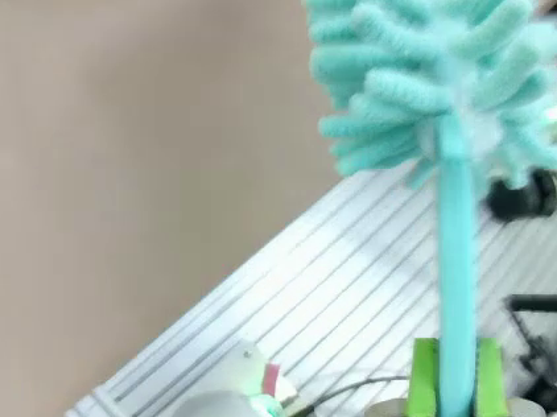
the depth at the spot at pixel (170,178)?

Approx. 45.5 cm.

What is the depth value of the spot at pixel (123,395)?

Approx. 51.5 cm.

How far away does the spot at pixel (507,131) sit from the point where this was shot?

Approx. 13.3 cm.

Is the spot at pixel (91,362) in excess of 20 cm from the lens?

Yes.

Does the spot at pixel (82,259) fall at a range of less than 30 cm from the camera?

No.

